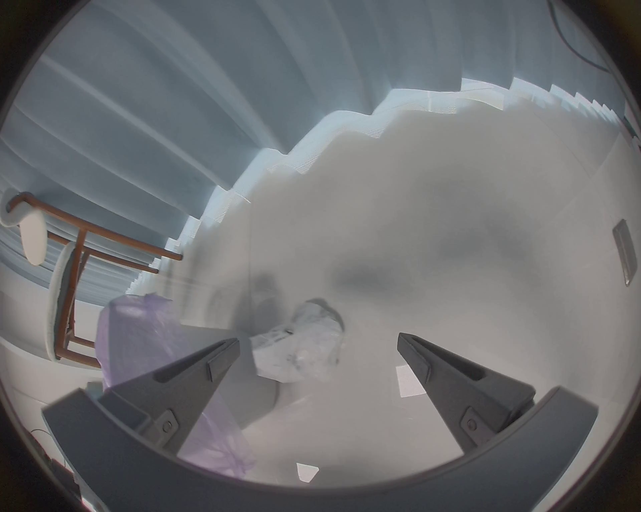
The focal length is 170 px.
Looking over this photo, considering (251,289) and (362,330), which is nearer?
(362,330)

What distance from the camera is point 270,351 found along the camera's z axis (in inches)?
6.81

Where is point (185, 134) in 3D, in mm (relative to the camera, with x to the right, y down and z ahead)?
(-303, -272, 273)

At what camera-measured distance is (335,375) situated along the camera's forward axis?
0.705 ft

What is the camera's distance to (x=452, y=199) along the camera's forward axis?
21.1 centimetres

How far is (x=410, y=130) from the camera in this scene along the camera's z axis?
27.7 centimetres

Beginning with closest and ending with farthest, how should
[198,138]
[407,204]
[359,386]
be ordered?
[359,386] → [407,204] → [198,138]

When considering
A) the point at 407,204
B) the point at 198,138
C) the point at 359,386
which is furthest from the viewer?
the point at 198,138

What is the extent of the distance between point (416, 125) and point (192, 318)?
742 mm

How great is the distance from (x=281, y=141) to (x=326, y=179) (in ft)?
0.44

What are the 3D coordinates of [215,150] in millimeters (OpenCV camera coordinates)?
(-258, -261, 344)

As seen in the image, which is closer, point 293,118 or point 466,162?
point 466,162

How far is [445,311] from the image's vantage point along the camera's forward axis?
7.09 inches

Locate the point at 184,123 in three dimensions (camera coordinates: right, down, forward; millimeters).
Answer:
(-302, -292, 257)

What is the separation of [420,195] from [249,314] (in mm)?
372

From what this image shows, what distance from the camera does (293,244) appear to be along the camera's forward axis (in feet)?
1.05

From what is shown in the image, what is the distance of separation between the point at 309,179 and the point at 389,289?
27.8 centimetres

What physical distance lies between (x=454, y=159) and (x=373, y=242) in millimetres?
209

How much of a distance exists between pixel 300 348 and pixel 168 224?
26.86 inches

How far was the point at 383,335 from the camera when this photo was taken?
206mm

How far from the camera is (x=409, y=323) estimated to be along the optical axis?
196 millimetres

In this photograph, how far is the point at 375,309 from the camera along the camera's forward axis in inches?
8.71
